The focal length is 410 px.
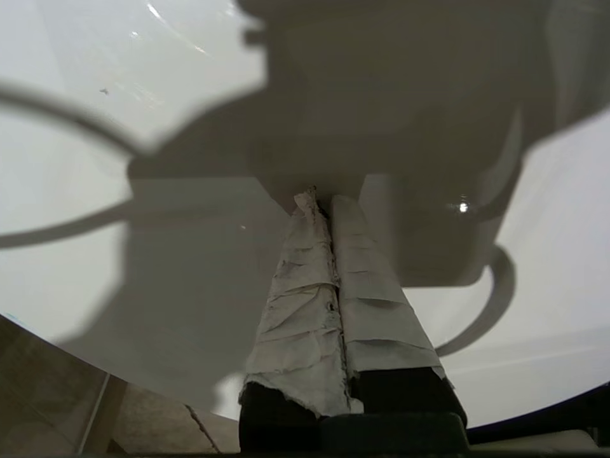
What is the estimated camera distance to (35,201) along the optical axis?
0.15 metres

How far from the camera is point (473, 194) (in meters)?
0.15

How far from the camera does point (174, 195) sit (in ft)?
0.53

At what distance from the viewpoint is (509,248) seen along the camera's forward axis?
16.4 centimetres

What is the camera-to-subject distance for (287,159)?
0.15 meters

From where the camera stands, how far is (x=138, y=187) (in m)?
0.16

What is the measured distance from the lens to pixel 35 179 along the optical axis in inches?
5.91

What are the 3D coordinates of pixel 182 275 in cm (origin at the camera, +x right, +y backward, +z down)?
(-5.3, -17.6, 2.0)

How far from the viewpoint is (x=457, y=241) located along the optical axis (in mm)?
163

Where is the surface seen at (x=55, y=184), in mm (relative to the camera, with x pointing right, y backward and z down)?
(-96, -153, -17)

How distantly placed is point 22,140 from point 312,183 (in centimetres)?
10.5

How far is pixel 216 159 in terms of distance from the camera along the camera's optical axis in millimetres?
152

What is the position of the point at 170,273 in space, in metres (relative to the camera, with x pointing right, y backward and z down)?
(-0.058, -0.175, 0.019)
